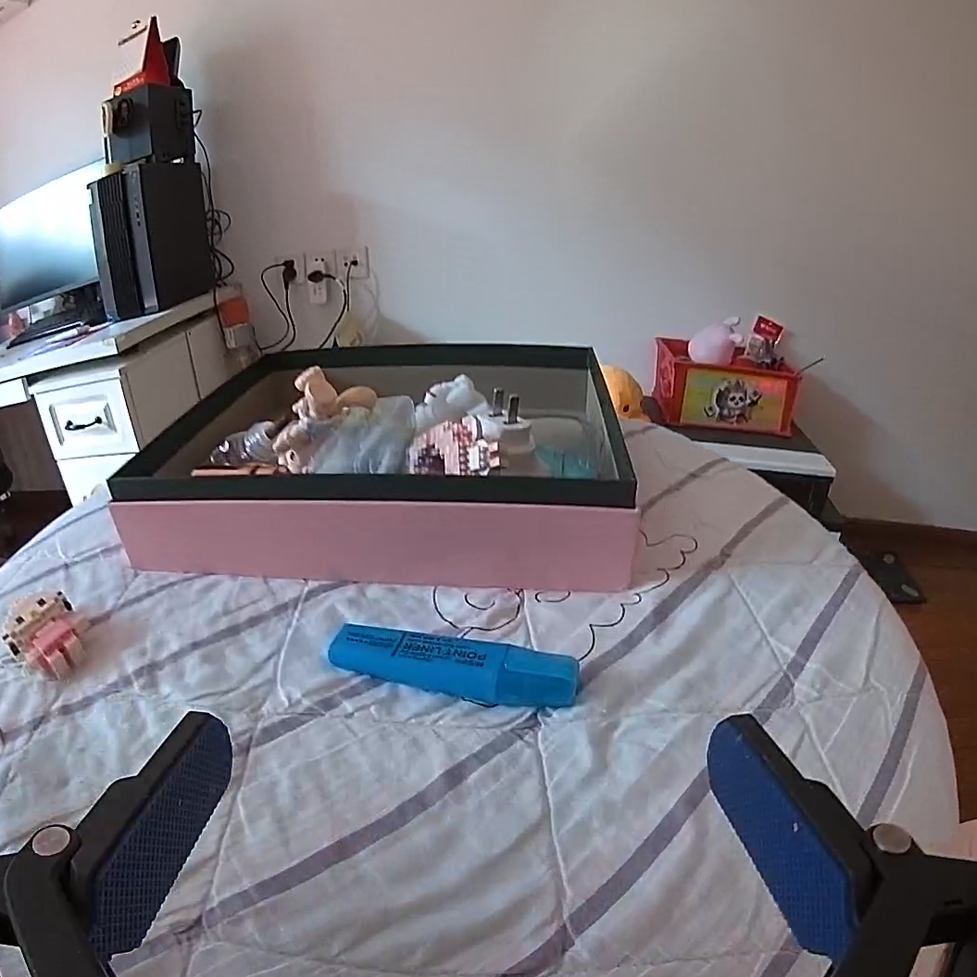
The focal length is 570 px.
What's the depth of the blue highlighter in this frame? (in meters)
The z-distance from the camera to the blue highlighter is 0.217 meters.
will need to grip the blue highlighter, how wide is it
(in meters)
The span of the blue highlighter from edge to edge is 0.024 meters.
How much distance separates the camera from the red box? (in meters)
Looking through the camera, the red box is about 1.159 meters away.
